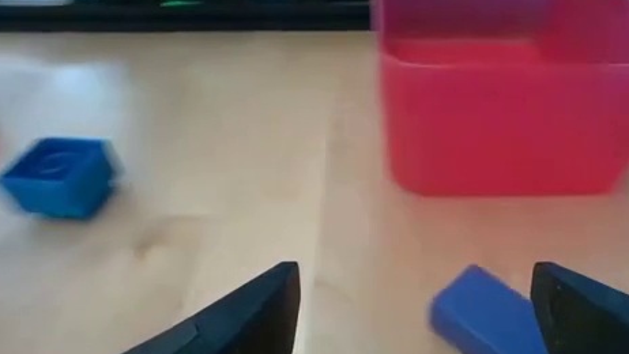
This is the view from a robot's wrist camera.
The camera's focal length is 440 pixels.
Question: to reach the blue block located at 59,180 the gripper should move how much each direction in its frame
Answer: 14.6 cm to the left, 0.4 cm up, 8.5 cm forward

